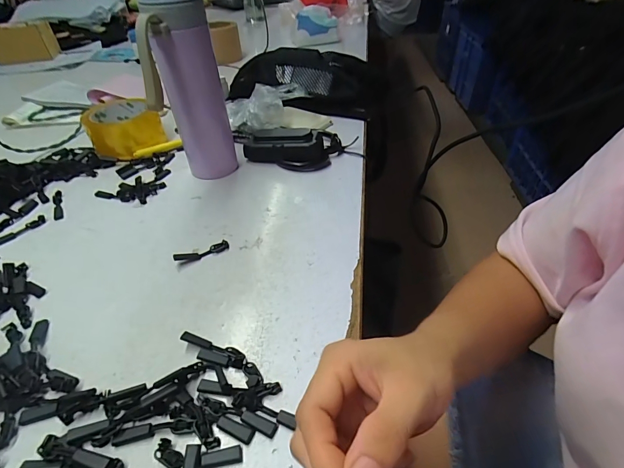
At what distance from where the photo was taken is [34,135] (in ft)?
1.977

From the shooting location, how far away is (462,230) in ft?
5.938

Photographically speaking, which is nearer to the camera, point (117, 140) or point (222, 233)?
point (222, 233)

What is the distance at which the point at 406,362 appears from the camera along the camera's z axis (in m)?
0.179

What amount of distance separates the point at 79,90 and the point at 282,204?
1.971 ft

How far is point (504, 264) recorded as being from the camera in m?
0.311

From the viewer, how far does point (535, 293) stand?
28.4cm

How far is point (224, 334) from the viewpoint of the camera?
0.276 m

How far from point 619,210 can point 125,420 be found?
1.101 ft

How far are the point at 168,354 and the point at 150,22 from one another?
0.301 metres

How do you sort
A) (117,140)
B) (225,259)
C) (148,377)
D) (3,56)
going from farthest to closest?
1. (3,56)
2. (117,140)
3. (225,259)
4. (148,377)

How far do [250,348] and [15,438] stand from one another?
0.160 m

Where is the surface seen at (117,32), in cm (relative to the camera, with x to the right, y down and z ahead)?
(-59.5, -61.8, 104.2)

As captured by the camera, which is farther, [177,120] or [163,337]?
[177,120]

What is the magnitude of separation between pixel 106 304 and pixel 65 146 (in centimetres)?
36.1

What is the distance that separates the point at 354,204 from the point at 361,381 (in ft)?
0.816

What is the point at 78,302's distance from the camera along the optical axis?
0.309m

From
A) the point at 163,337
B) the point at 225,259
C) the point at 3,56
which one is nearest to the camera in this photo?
the point at 163,337

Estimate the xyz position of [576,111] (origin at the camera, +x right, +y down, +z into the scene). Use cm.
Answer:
(85.0, -39.3, 109.2)

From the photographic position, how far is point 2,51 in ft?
2.885

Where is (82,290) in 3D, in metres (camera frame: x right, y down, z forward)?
(-0.216, 0.053, 0.319)

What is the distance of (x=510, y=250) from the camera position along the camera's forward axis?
0.310 m

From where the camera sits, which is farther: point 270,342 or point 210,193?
point 210,193
